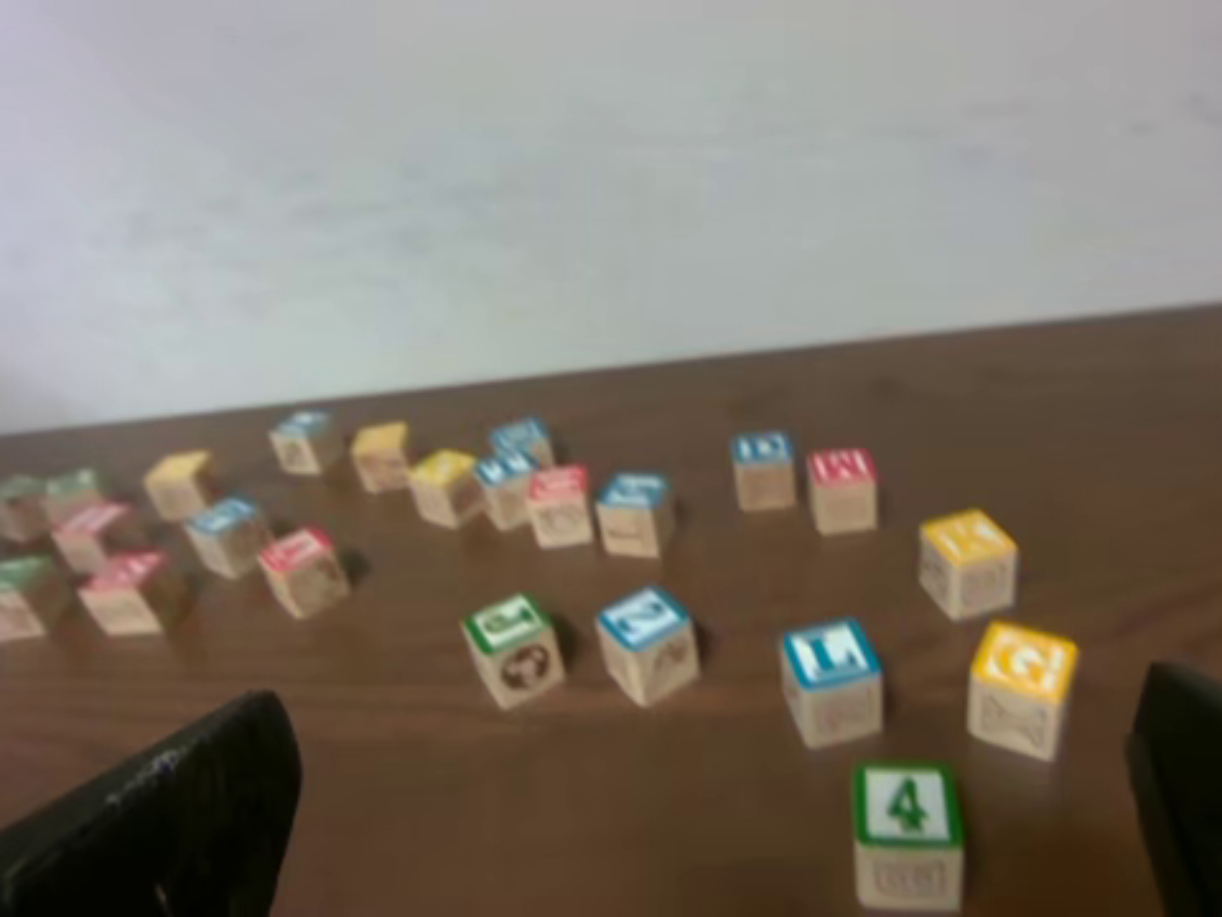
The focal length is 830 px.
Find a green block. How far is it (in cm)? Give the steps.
Position in the image: (902, 793)
Endpoints: (854, 804), (958, 804)
Size in pixels = 958 - 854 = 104 px
Physical size ≈ 3.1 cm
Distance from the camera = focal length × physical size / size in pixels = 830 × 3.1 / 104 = 24.7 cm
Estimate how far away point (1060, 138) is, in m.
0.56
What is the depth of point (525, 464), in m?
0.46
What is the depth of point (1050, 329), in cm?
60.4
